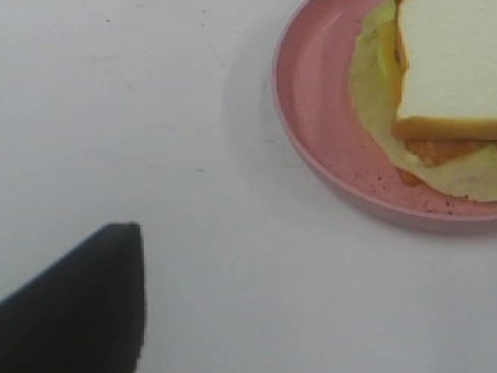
1. Which direction and how far sideways to align the fingertips with the round pink plate at <310, 100>?
Left by 0.7 in
2. my fingertips and the sandwich at <496, 56>: how far apart?
A. 23.0 in
B. 11.9 in
B. 11.9 in
3. Give the depth of the round pink plate at <310, 100> relative to the camera.
A. 17.5 in
B. 9.3 in
C. 33.1 in
A. 17.5 in
